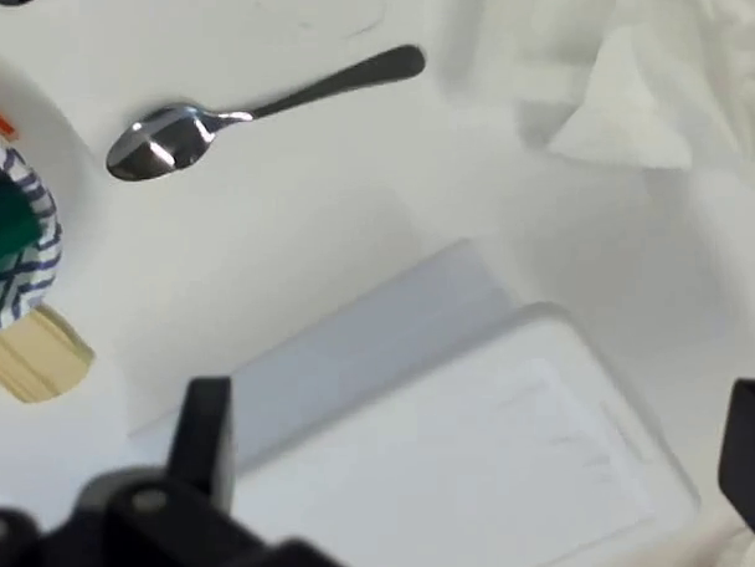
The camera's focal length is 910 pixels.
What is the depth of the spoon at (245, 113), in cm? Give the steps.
True size ≈ 18.2 cm
Edge pixels: (106, 160), (423, 54)
Size in pixels = √((423 − 106)² + (160 − 54)²) = 334 px
Depth = focal length × true size / size in pixels = 910 × 18.2 / 334 = 49.6 cm
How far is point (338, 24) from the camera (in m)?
0.470
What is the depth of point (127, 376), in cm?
60.5
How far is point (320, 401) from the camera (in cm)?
62.9
